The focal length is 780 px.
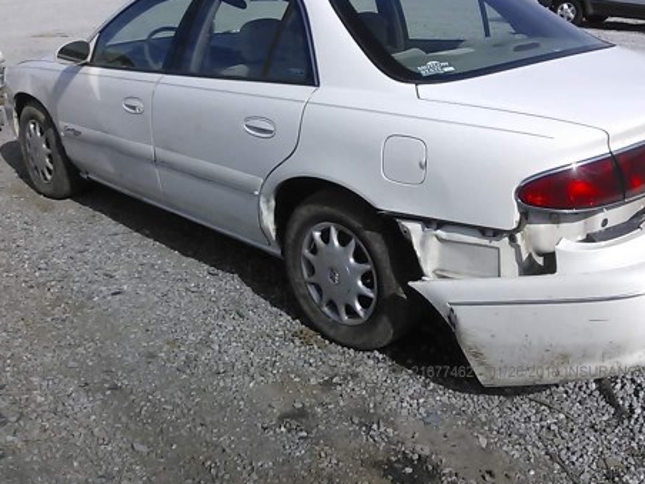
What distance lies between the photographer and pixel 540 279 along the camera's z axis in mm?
2607

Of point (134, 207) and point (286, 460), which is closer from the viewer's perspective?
point (286, 460)

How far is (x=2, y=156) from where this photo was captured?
23.1ft

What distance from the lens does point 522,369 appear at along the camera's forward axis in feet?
9.15

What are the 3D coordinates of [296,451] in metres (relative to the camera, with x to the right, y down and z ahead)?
(-0.09, 0.75, 2.86)

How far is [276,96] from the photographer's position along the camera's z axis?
345 centimetres

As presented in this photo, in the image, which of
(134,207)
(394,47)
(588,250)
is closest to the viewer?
(588,250)

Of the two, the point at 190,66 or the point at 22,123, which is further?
the point at 22,123

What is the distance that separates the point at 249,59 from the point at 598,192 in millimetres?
1856

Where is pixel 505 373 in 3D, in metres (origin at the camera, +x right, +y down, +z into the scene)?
(0.67, 0.48, 2.83)

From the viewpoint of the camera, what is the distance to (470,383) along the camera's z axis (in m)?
3.21

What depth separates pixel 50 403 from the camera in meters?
3.21

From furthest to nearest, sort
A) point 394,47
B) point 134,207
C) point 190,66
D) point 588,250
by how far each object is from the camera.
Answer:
1. point 134,207
2. point 190,66
3. point 394,47
4. point 588,250

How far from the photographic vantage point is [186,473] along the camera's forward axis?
2.77m

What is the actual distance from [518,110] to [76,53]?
10.6 feet

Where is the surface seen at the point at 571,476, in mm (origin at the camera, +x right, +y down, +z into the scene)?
(847, 795, 2653)

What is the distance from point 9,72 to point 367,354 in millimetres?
3820

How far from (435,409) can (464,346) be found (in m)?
0.35

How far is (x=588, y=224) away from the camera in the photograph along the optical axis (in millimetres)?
2646

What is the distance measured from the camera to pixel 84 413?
3.14 m

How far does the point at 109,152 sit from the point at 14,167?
7.61 ft

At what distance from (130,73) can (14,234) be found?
1397mm
